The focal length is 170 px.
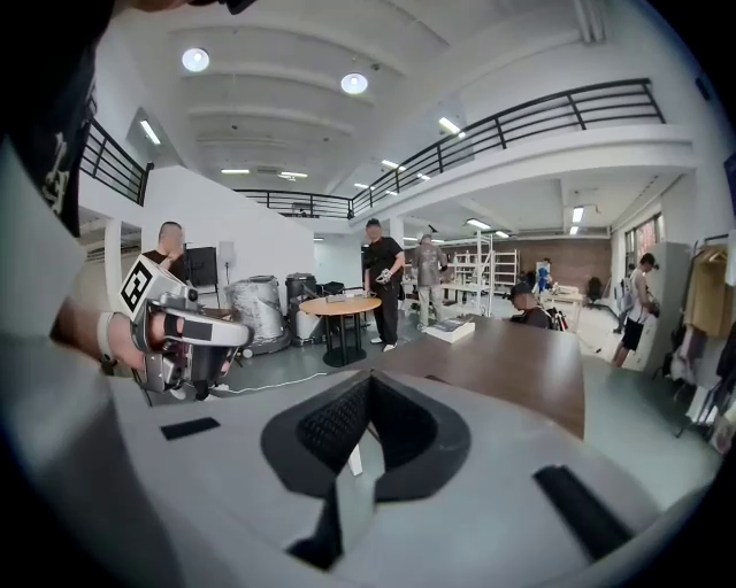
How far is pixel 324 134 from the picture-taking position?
443.4 centimetres

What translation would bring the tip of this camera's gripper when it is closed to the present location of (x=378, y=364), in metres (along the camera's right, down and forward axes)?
(0.042, 0.271, 0.573)

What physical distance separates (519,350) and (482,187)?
2486 millimetres

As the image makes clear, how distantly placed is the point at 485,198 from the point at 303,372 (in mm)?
4412

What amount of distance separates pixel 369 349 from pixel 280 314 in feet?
4.57

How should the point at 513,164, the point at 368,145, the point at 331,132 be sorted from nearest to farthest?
the point at 513,164, the point at 331,132, the point at 368,145

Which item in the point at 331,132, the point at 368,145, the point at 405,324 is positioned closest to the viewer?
the point at 405,324

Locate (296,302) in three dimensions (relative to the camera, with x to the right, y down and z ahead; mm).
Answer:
(-1122, 241, 2483)

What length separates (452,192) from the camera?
254.5 cm

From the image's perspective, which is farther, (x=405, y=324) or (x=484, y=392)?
(x=405, y=324)

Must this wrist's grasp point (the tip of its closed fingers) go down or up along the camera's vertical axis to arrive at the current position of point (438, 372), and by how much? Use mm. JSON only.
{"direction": "down", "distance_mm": 277}

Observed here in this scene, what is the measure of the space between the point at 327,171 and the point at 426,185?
5.71m

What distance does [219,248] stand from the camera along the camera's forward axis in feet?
8.91

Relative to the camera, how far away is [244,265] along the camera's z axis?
3.11 metres

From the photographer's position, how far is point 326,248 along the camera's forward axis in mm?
6828

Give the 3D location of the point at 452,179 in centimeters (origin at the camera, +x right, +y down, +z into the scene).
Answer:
(135.8, -177.4, 243.4)

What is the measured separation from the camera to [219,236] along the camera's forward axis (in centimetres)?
270.4

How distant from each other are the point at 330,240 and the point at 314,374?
596.8 cm

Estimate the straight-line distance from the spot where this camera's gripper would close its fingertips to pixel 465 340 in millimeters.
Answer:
931

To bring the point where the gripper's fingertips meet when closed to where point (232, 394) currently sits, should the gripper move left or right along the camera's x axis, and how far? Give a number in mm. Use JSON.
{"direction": "left", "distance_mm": 1341}

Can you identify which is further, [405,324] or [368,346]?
[405,324]

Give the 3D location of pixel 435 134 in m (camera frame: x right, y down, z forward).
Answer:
(2.100, -4.928, 4.322)

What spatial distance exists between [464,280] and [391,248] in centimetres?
187.0

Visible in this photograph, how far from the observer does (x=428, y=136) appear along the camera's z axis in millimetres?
4400

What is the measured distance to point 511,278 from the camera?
530.7 cm

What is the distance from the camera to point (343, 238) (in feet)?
23.41

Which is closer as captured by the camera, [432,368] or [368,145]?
[432,368]
